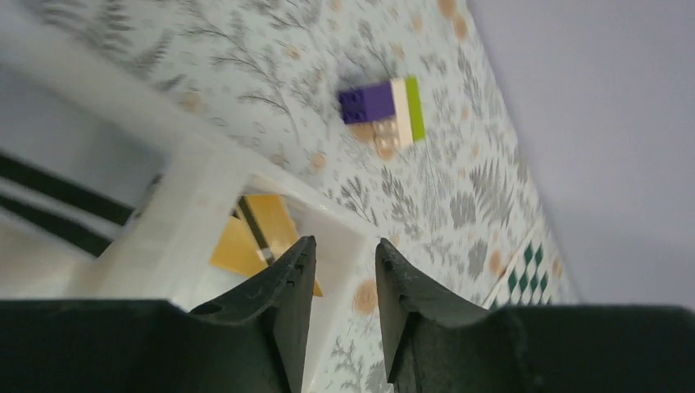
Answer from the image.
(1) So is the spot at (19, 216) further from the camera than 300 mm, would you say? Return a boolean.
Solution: False
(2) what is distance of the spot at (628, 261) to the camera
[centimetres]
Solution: Around 67.6 cm.
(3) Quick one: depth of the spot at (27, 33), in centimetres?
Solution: It's 17.8 cm away.
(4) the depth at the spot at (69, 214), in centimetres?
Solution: It's 19.1 cm away.
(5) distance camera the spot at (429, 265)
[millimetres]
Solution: It's about 443 mm away.
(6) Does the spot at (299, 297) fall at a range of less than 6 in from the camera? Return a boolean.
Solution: True
